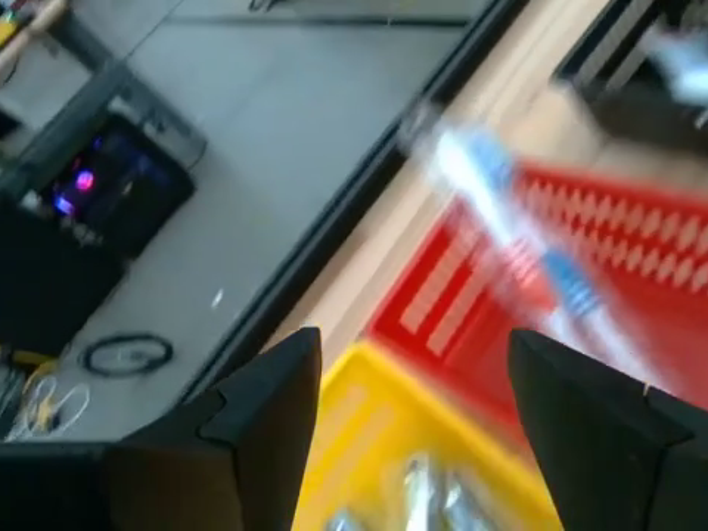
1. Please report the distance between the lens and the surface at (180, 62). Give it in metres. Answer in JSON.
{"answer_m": 3.169}
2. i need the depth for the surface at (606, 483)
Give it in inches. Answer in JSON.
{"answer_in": 2.7}
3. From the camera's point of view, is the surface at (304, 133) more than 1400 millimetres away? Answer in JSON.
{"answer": true}
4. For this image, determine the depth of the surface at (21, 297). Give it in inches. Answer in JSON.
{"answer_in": 72.0}
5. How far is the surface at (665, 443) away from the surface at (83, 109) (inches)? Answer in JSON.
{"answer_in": 91.0}
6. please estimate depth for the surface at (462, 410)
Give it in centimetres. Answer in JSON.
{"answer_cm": 18.5}
